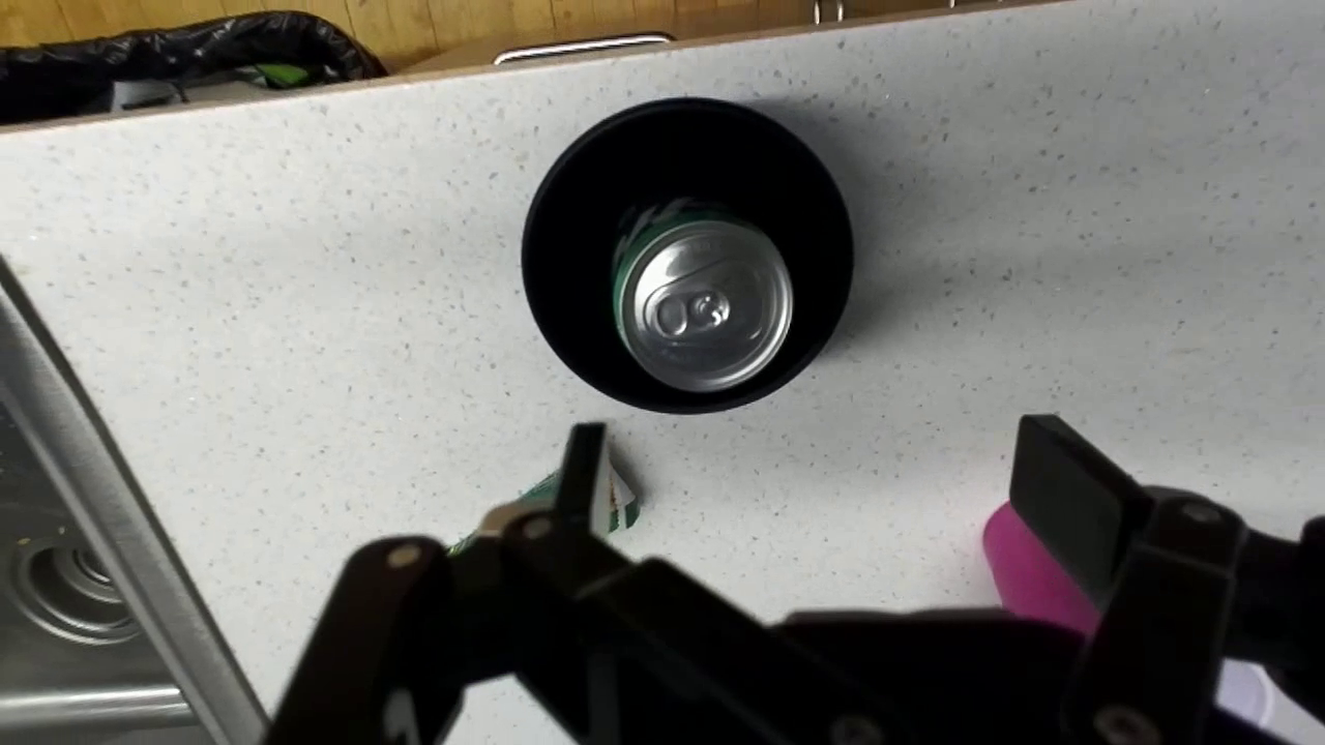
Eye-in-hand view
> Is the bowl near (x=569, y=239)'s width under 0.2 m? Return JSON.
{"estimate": true}
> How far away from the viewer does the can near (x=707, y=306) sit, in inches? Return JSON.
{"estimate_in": 9.5}
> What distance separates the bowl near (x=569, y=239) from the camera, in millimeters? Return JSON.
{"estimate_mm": 296}
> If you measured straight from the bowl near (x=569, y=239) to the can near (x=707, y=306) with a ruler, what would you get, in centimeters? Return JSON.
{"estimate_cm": 8.1}
